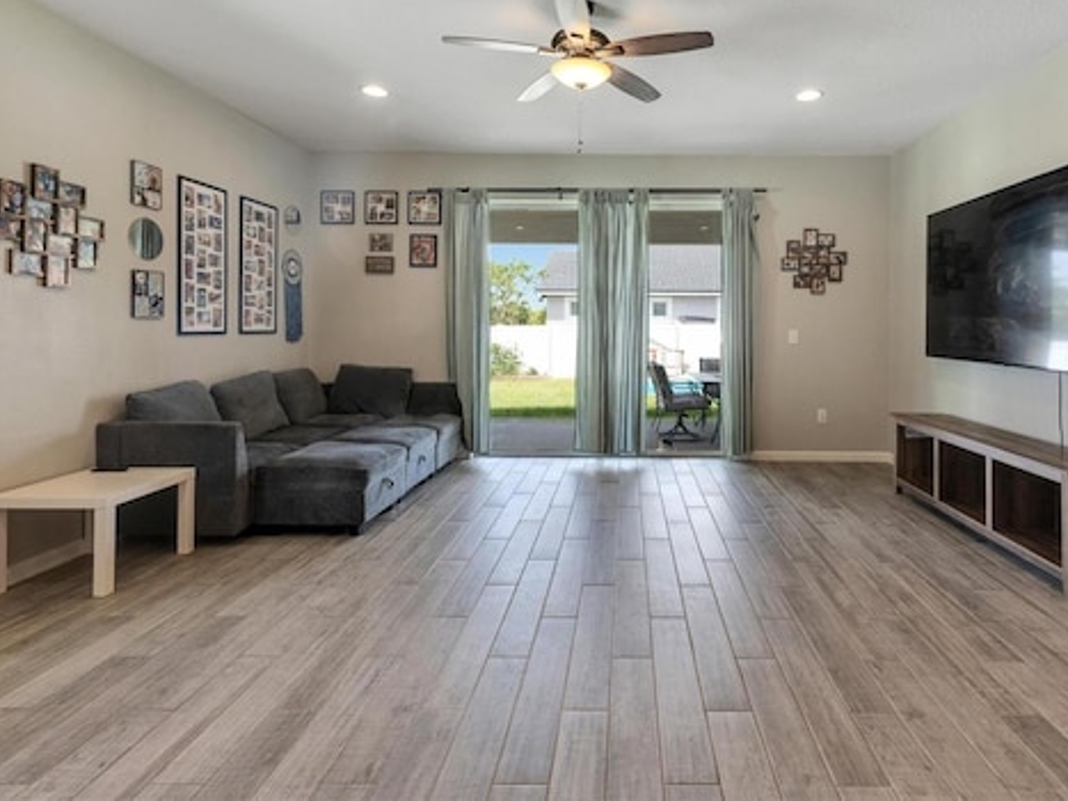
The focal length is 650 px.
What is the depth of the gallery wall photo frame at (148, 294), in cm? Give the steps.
Endpoints: (148, 269), (148, 320)
Real size ≈ 30.0 cm
Size in pixels = 320 - 269 = 51 px
Depth = focal length · real size / size in pixels = 650 · 30.0 / 51 = 382.4 cm
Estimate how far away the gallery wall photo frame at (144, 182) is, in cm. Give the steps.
Endpoints: (146, 162), (146, 209)
Real size ≈ 27.4 cm
Size in pixels = 209 - 162 = 47 px
Depth = focal length · real size / size in pixels = 650 · 27.4 / 47 = 378.9 cm
